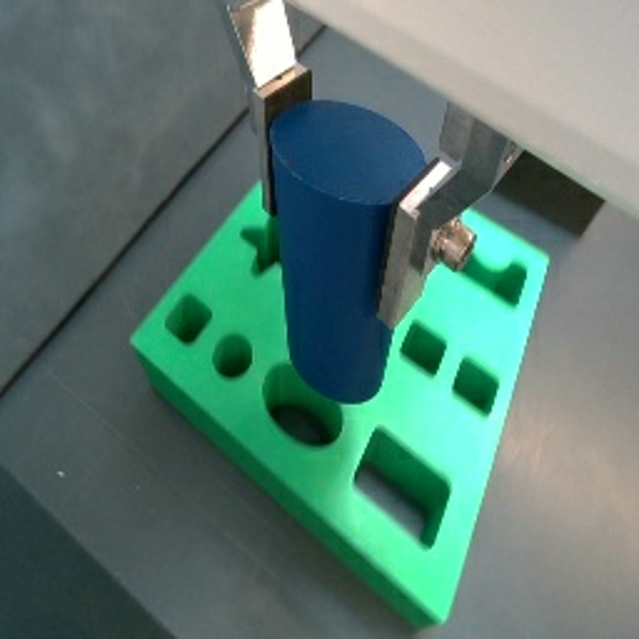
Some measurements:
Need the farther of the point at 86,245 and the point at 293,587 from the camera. The farther one is the point at 86,245.
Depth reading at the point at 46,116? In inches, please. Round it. 12 inches.
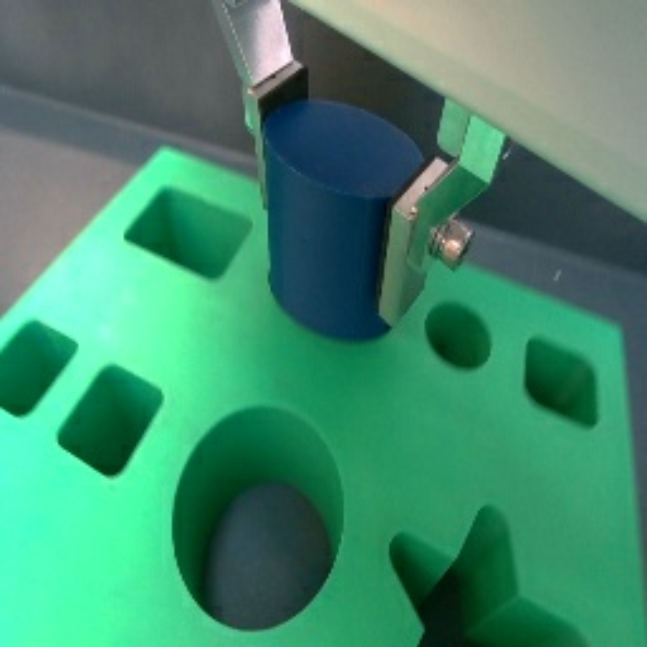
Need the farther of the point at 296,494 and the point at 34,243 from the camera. The farther one is the point at 34,243.
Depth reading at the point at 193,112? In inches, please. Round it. 12 inches.
